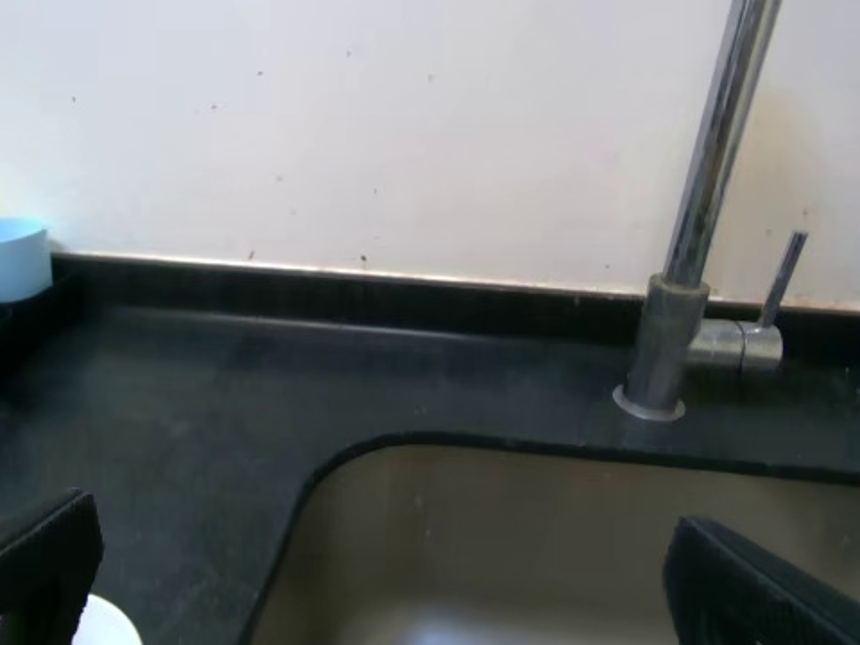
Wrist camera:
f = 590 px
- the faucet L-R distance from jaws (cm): 18.1 right
